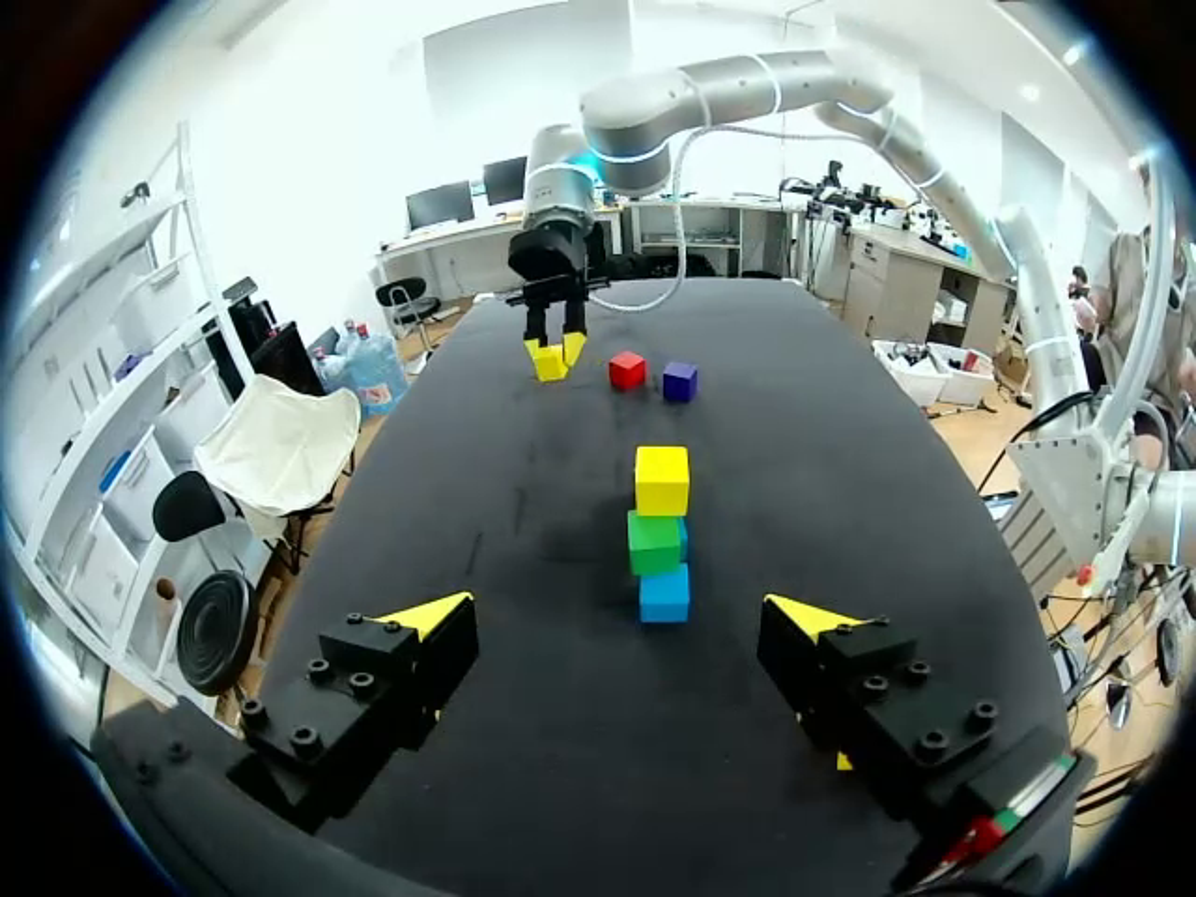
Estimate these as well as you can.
### Jaw opening for the green cube at (x=654, y=537)?
(a) 1 centimeter (b) 2 centimeters (c) 6 centimeters (d) 3 centimeters
d

### Teleop here, how wide is the yellow cube at (x=662, y=466) so I can set the jaws in centimeters?
3 centimeters

### Measure the straight-line distance from the purple cube at (x=679, y=374) to the bright blue cube at (x=666, y=589).
(a) 25 centimeters (b) 15 centimeters (c) 9 centimeters
a

### Tell me the distance from the viewpoint to the yellow cube at (x=662, y=466).
(a) 16 centimeters (b) 23 centimeters (c) 11 centimeters
b

### The purple cube at (x=679, y=374) and the green cube at (x=654, y=537): which of them is farther from the lens?
(a) the purple cube (b) the green cube
a

### Between the bright blue cube at (x=666, y=589) and the red cube at (x=628, y=369), which is further from where the shot was taken?
(a) the red cube (b) the bright blue cube
a

